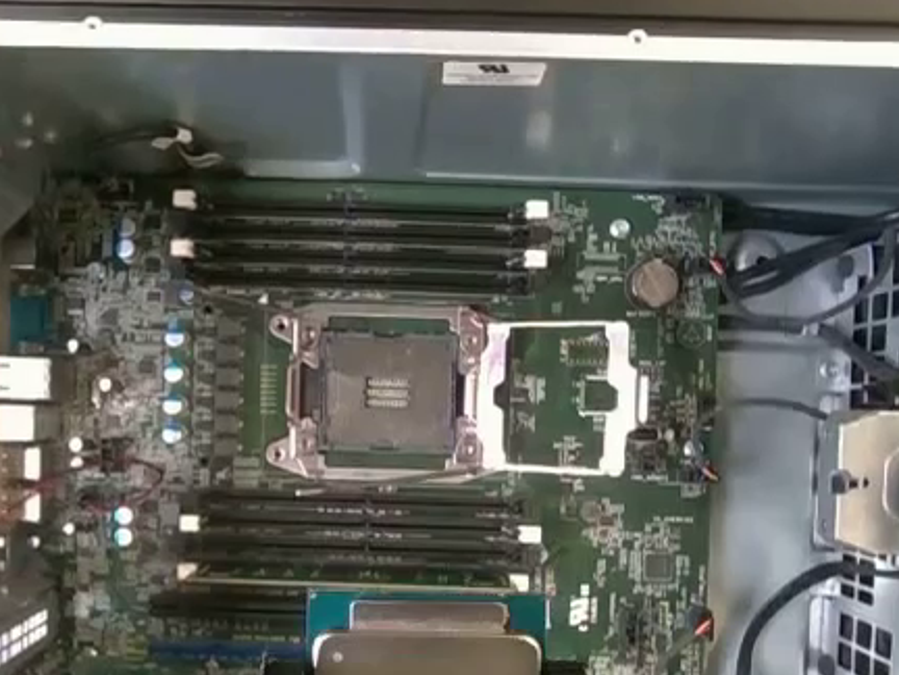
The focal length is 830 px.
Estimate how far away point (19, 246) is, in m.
0.334
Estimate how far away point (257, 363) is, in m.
0.359
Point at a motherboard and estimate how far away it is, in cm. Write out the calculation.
Pixel: (413, 388)
Endpoints: (38, 471), (710, 478)
Size in pixels = √((710 − 38)² + (478 − 471)²) = 672 px
Physical size ≈ 28.6 cm
Distance = focal length × physical size / size in pixels = 830 × 28.6 / 672 = 35.3 cm
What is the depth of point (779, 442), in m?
0.374
